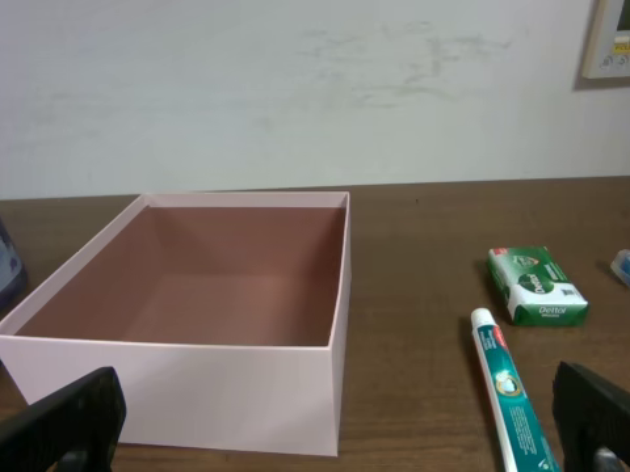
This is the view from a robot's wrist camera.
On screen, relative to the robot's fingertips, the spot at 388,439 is lower.
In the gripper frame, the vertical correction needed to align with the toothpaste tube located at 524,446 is 142 millimeters down.
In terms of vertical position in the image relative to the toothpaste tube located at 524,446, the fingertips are further up.
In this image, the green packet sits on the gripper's right.
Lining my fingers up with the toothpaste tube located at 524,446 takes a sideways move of 114 millimeters right.
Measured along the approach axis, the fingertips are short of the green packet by 217 millimeters.
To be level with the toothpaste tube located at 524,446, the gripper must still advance 100 millimeters.
